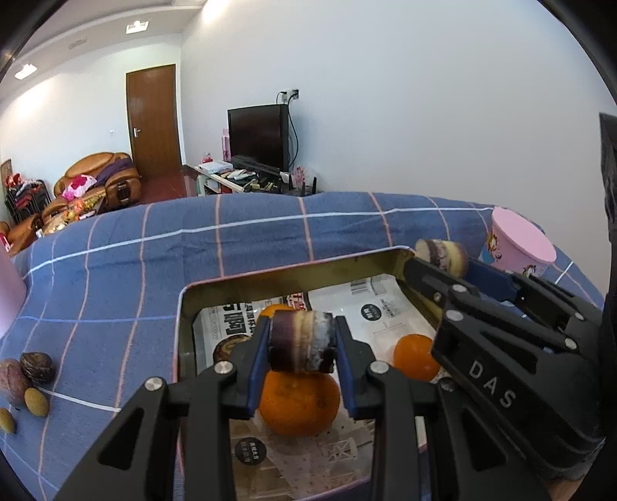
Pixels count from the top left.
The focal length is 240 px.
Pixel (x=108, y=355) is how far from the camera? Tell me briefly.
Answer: Roughly 14.3 cm from the viewpoint.
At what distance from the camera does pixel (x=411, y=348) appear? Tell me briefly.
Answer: It's about 13.6 cm away.
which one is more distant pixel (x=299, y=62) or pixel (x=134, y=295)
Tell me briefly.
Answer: Pixel (x=299, y=62), it's more distant.
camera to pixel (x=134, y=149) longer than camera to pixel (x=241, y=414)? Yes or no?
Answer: Yes.
